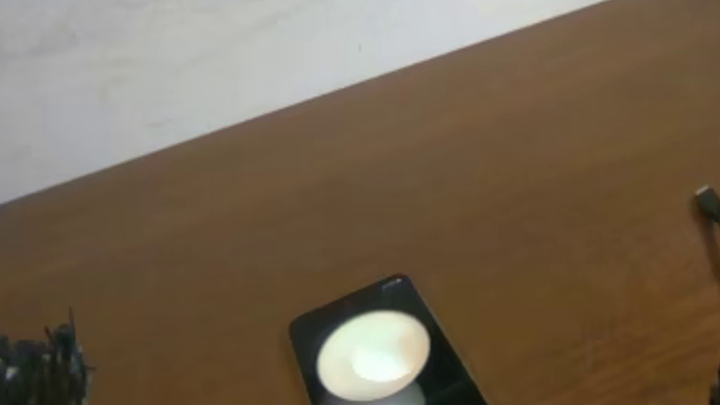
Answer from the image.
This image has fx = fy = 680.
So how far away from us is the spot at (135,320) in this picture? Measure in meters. 0.434
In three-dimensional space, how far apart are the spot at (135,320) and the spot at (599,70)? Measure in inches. 15.4
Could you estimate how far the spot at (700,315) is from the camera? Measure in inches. 12.3
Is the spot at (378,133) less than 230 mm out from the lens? No
